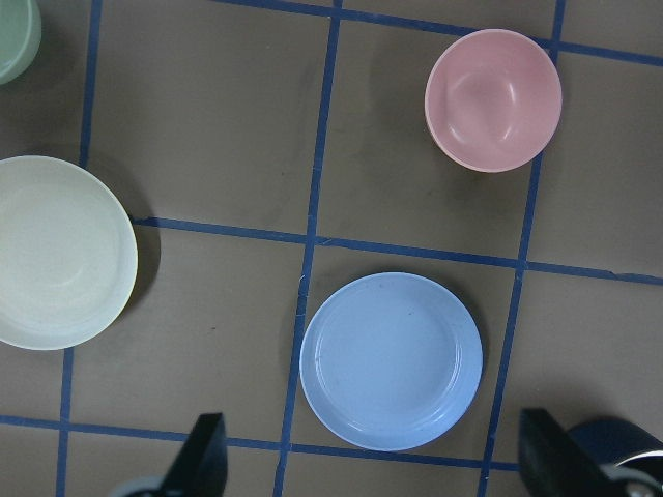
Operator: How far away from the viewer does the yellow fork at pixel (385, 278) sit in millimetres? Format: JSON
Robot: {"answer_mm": null}
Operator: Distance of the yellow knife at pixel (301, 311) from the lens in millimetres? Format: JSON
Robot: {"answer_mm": null}
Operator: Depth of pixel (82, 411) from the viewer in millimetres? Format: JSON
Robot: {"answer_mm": 532}
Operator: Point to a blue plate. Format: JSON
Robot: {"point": [392, 361]}
